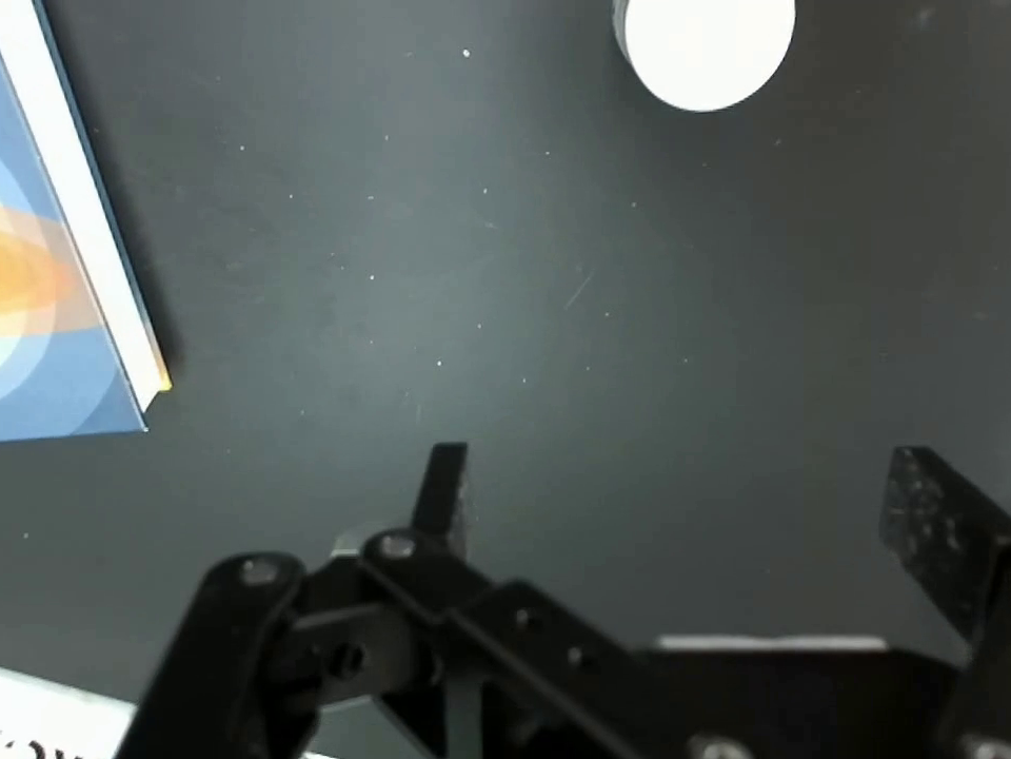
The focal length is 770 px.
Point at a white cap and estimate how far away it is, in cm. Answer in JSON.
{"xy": [705, 45], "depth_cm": 25.9}
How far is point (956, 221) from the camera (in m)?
0.368
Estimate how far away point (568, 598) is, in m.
0.488
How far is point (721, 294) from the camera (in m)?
0.387
